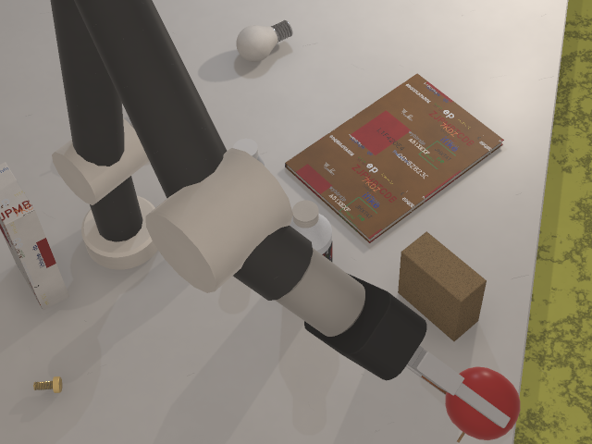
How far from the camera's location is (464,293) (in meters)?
1.161

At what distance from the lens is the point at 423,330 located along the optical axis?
81.5 centimetres

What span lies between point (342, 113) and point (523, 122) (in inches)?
9.72

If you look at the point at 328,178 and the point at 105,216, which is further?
the point at 328,178

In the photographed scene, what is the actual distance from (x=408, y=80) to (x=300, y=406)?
518 millimetres

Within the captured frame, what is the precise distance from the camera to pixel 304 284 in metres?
0.792

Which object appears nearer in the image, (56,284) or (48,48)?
(56,284)

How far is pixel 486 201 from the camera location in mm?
1347

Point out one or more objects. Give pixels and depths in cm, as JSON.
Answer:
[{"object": "box", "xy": [440, 286], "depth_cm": 117.1}, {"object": "bolt", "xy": [50, 385], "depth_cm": 119.8}]

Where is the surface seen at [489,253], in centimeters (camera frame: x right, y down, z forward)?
(24.1, 4.0, 129.9)

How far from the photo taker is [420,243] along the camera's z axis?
3.946ft

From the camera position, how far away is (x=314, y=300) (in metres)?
0.799

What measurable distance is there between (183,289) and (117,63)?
0.524 meters

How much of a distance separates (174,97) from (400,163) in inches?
25.01

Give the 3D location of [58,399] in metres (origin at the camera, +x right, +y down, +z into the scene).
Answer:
(-0.274, 0.204, 1.202)

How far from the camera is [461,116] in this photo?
142.1 cm

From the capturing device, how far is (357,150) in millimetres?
1392
